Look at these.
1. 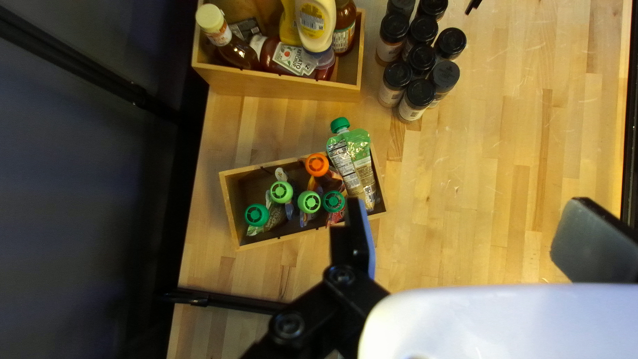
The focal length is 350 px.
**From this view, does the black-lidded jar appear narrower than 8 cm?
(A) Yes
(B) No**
(A) Yes

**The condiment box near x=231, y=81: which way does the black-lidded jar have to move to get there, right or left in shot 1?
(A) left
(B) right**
(A) left

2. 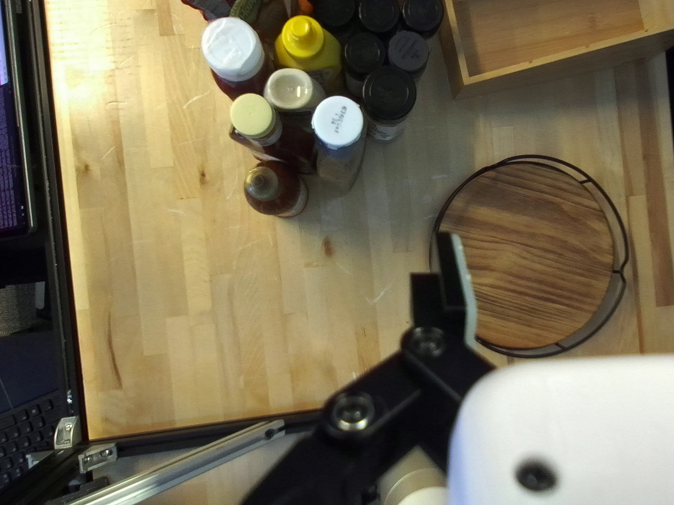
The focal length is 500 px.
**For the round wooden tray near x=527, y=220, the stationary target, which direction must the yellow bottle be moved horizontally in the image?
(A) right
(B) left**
(A) right

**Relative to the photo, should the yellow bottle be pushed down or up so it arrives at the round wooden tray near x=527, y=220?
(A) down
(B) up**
(A) down

